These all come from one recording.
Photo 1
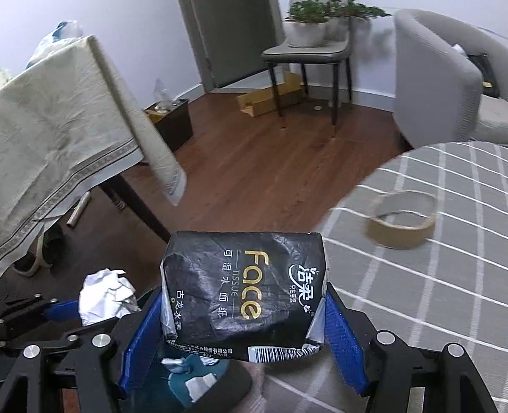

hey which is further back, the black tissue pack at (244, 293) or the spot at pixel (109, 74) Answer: spot at pixel (109, 74)
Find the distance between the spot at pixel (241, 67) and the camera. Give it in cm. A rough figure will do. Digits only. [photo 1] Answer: 227
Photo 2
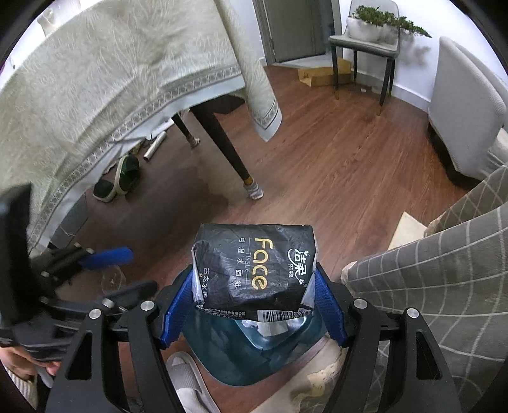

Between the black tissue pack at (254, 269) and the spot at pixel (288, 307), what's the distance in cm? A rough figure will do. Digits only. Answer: 3
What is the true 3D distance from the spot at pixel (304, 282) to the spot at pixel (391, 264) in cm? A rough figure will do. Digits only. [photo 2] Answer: 21
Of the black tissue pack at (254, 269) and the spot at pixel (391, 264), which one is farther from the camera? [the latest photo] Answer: spot at pixel (391, 264)
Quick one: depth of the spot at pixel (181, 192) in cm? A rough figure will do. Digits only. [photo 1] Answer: 59
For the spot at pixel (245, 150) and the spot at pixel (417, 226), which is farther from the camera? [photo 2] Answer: spot at pixel (245, 150)
